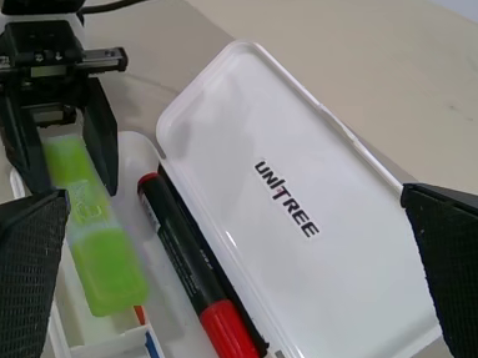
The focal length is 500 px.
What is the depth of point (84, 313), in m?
0.243
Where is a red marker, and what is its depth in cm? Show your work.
Location: (220, 318)
Opposite edges: (182, 282), (210, 268)
Size in the image = sqrt((210 - 182)^2 + (282 - 268)^2) = 31 px
Actual size ≈ 1.6 cm
Distance = focal length * actual size / size in the image = 500 * 1.6 / 31 = 25.8 cm
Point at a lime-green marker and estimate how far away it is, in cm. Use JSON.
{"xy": [102, 252], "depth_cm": 23.8}
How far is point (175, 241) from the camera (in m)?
0.267
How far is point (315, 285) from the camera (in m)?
0.237
